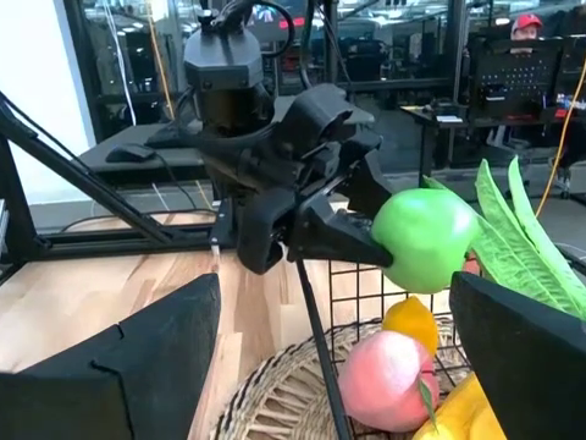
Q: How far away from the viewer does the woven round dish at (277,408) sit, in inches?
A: Approx. 13.3 in
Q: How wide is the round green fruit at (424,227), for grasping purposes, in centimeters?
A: Approx. 6.8 cm
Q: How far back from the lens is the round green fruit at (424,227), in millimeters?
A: Approx. 268 mm
